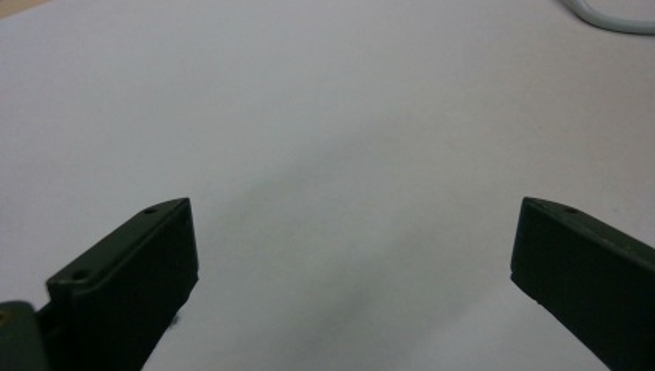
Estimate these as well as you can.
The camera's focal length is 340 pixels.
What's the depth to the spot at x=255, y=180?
about 7.7 inches
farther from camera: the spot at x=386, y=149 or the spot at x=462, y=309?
the spot at x=386, y=149
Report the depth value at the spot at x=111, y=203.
about 7.8 inches
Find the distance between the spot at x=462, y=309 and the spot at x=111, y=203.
about 7.9 inches
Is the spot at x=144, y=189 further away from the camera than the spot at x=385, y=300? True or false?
true
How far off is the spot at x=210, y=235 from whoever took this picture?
about 7.1 inches
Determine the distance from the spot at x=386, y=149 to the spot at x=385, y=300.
about 3.4 inches
